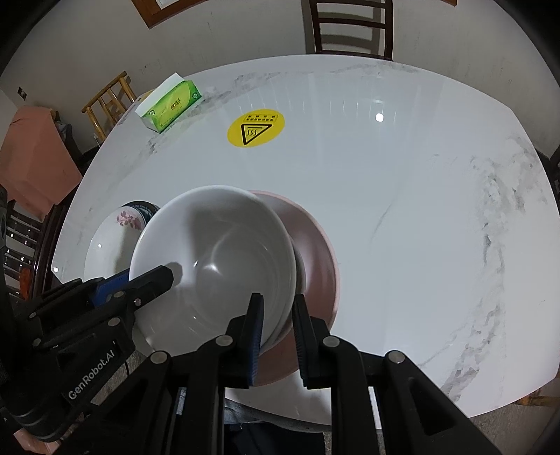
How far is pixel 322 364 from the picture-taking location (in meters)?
0.069

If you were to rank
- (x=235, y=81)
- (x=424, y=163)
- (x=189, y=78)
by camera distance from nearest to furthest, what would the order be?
(x=424, y=163), (x=235, y=81), (x=189, y=78)

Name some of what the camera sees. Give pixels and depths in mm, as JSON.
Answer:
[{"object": "pink plate", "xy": [315, 251], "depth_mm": 145}]

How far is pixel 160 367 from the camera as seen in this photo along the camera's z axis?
5.8 centimetres

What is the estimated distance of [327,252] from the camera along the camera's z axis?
140 mm

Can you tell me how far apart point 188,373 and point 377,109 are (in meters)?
0.404

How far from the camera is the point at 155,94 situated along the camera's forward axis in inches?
13.30

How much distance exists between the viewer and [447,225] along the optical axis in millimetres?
201

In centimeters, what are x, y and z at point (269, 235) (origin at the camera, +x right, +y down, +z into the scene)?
(-0.4, -0.4, 14.0)

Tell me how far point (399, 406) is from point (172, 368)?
0.079 metres

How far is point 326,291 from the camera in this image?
0.136 m

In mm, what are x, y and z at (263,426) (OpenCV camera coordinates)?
(-17, 239, 201)

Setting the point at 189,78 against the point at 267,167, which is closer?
the point at 267,167

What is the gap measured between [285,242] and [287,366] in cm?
7.9

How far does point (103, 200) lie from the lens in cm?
36.7

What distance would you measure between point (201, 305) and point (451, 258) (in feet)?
0.877

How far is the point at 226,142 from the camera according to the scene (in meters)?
0.318

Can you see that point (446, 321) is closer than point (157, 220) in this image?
No
